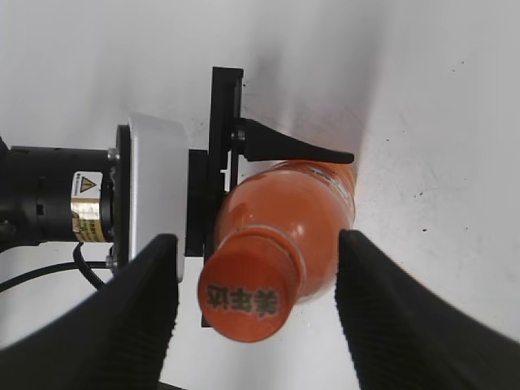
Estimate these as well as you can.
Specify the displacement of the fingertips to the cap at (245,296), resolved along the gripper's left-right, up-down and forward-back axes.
The move is 0.004 metres left, 0.002 metres down and 0.011 metres back.
